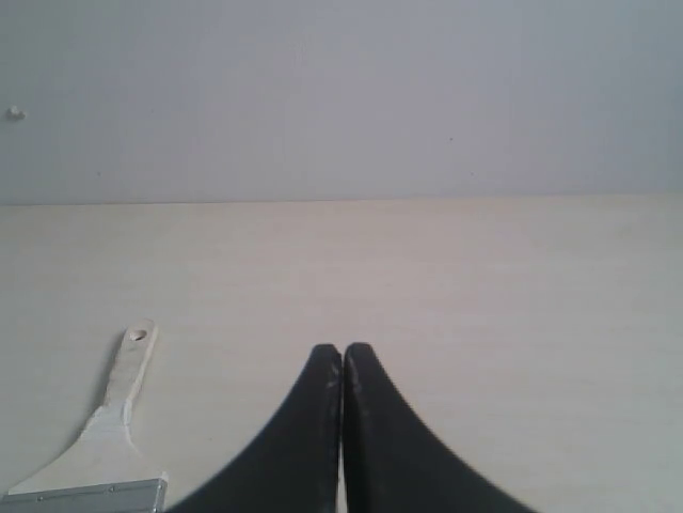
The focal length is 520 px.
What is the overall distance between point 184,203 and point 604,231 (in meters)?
0.51

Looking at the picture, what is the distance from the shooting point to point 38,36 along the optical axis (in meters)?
0.61

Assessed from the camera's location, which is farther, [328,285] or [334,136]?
[334,136]

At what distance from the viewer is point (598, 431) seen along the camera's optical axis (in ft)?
1.16

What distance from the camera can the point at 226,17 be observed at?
588 mm

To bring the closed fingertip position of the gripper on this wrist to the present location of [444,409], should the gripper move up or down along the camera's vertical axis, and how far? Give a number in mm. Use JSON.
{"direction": "down", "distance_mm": 89}

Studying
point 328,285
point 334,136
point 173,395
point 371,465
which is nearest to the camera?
point 371,465

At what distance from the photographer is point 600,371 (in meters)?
0.40

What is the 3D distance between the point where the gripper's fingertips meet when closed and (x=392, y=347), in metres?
0.32

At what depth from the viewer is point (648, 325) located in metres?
0.45

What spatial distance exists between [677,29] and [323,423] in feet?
2.12

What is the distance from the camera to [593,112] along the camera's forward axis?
61.3 cm

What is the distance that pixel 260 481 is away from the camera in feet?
0.22

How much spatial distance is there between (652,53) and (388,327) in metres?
0.42

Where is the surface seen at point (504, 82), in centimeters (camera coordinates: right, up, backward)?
(18.7, 17.4, -60.3)

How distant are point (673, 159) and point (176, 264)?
1.938ft

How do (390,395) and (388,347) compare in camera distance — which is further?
(388,347)

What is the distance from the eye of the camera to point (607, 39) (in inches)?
22.50

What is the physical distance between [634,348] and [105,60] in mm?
621

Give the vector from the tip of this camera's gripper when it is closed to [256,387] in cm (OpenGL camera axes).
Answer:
(-6.4, -8.0, -27.7)

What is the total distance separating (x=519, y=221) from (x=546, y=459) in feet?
1.09

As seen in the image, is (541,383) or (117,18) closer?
(541,383)

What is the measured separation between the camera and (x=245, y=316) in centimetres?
47.4

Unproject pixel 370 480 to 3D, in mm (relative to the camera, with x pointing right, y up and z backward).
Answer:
(4, -32, -69)

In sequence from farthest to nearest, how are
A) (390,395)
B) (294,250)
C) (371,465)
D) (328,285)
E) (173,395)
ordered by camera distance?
(294,250) > (328,285) > (173,395) > (390,395) > (371,465)

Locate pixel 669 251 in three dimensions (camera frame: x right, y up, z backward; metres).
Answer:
(0.342, -0.017, -0.551)

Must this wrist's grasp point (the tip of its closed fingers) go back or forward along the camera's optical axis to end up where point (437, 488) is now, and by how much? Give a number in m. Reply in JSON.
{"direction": "back", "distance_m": 0.054}
